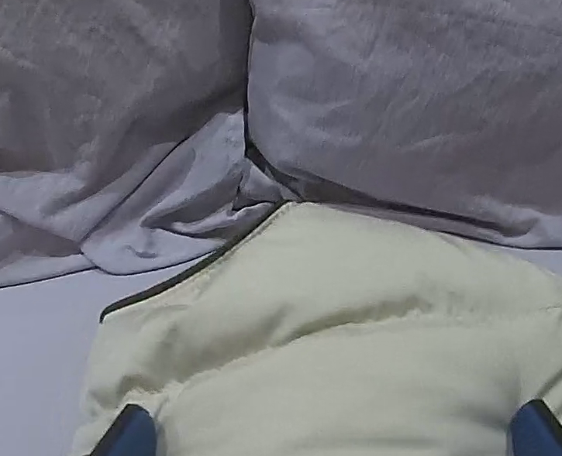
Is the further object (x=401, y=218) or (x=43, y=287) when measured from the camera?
(x=401, y=218)

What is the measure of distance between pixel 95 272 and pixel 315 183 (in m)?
0.175

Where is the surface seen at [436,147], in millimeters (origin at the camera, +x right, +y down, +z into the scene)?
(106, -58, 315)

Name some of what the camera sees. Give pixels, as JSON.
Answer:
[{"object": "cream quilted puffer jacket", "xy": [339, 424]}]

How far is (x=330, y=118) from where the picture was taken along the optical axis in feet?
1.058

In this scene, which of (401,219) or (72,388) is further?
(401,219)

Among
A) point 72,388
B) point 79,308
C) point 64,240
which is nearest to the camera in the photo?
point 72,388

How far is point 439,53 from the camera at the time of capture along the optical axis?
0.927 ft

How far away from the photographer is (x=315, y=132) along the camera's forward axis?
0.332m

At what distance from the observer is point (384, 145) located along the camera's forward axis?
321 mm

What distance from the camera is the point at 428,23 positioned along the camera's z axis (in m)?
0.275

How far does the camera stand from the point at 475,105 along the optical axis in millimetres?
295

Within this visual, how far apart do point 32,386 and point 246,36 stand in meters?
0.285

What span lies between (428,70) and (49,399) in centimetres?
30.0

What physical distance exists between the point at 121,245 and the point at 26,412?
148 mm

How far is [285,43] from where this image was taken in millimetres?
317

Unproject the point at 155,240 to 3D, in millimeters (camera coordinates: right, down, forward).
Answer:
(-93, 8, 344)

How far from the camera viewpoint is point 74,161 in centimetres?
31.9
